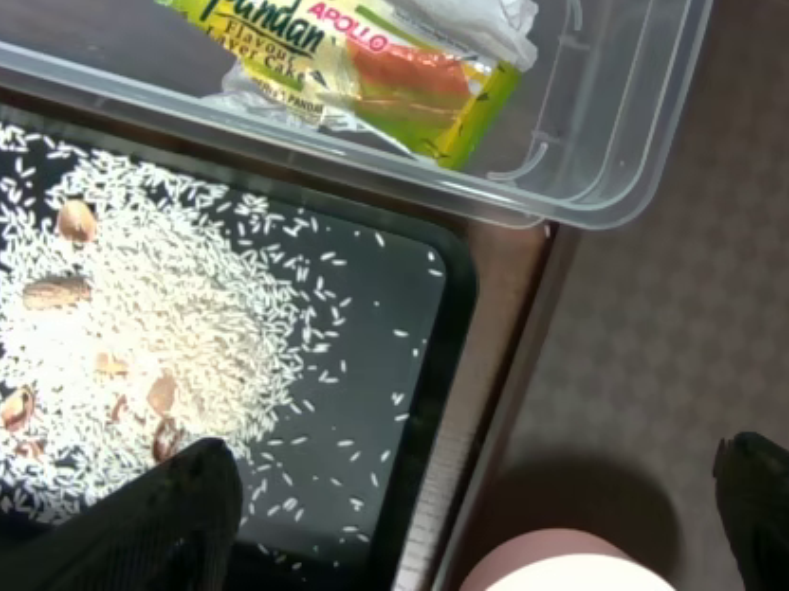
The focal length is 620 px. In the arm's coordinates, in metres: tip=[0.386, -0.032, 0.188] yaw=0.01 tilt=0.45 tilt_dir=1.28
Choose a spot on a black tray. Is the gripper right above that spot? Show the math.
Black tray: at (416, 300)
Going straight down, the gripper lands at: (411, 312)
Gap right in the image ≈ 0.002 m
Gap up in the image ≈ 0.006 m
Image right, in the arm's axes = (cos(yaw), sin(yaw)) = (cos(0.01), sin(0.01)) = (1.000, 0.010)
Image up, in the arm's axes = (-sin(yaw), cos(yaw)) = (-0.010, 1.000)
Move = gap right × image right + gap up × image up = 0.002 × (1.000, 0.010) + 0.006 × (-0.010, 1.000) = (0.002, 0.006) m
Target = tip + move = (0.386, -0.032) + (0.002, 0.006) = (0.388, -0.026) m
Length of the move = √(0.002² + 0.006²) = 0.006 m
Lined up (within 0.02 m)? 0.006 < 0.02, so yes
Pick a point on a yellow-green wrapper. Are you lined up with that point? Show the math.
Yellow-green wrapper: at (336, 52)
Going straight down, the gripper lands at: (411, 312)
Gap right in the image ≈ -0.033 m
Gap up in the image ≈ 0.109 m
Image right, in the arm's axes = (cos(yaw), sin(yaw)) = (cos(0.01), sin(0.01)) = (1.000, 0.010)
Image up, in the arm's axes = (-sin(yaw), cos(yaw)) = (-0.010, 1.000)
Move = gap right × image right + gap up × image up = -0.033 × (1.000, 0.010) + 0.109 × (-0.010, 1.000) = (-0.034, 0.109) m
Target = tip + move = (0.386, -0.032) + (-0.034, 0.109) = (0.352, 0.077) m
Length of the move = √((-0.034)² + 0.109²) = 0.114 m
Lined up (within 0.02 m)? 0.114 ≥ 0.02, so no
